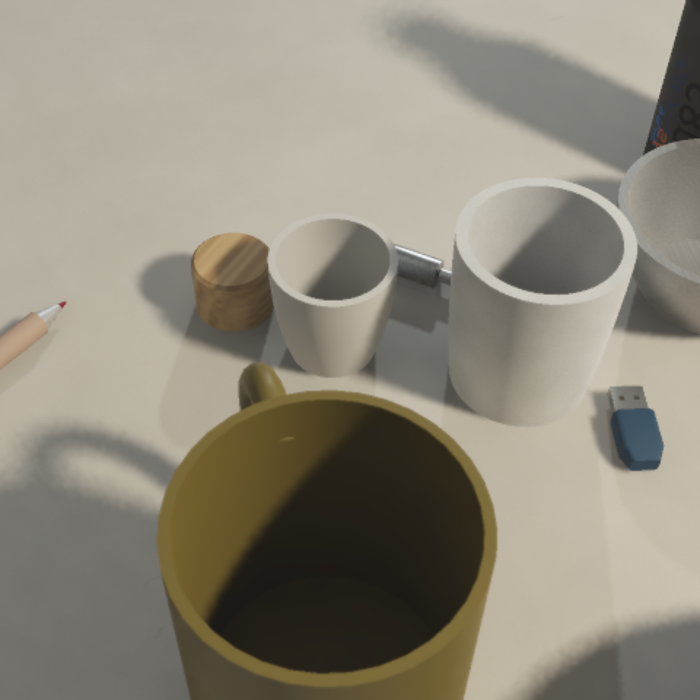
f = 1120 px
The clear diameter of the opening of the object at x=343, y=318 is 4cm.
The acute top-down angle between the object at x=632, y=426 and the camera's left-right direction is 87 deg.
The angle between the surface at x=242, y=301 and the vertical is 0 deg.
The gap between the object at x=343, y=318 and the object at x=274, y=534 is 5cm.
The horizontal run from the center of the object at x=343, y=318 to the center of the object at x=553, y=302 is 7cm.
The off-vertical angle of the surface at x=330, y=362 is 12 deg.
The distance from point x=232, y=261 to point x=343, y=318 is 6cm.
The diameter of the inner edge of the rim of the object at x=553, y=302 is 5cm.
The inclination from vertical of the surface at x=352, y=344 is 8 deg.
